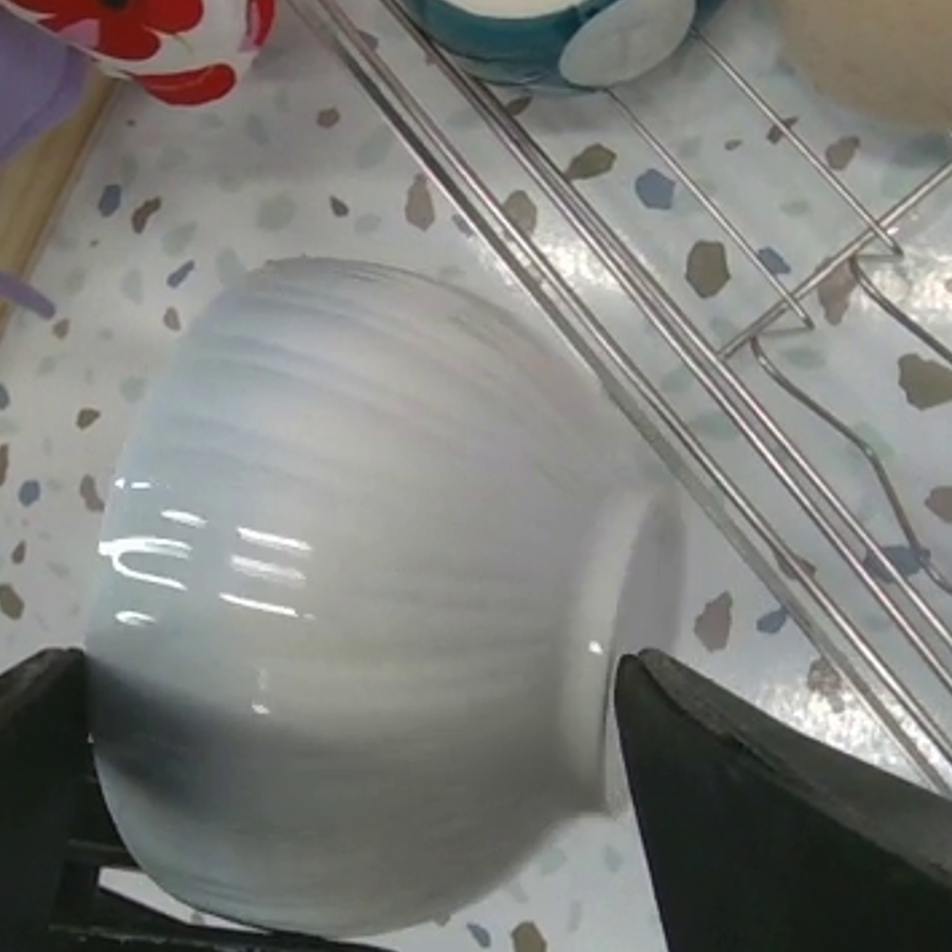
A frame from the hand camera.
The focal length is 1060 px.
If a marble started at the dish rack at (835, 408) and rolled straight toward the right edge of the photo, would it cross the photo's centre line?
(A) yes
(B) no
B
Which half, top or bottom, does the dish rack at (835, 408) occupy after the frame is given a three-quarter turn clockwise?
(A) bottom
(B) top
B
